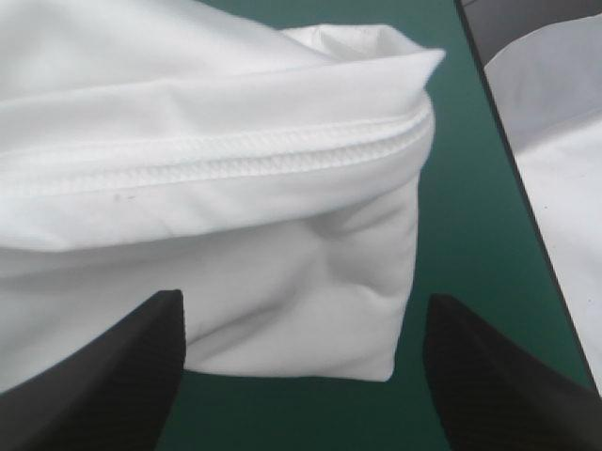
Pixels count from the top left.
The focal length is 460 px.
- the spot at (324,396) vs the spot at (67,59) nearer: spot at (67,59)
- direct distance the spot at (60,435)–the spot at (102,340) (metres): 0.030
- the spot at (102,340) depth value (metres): 0.092
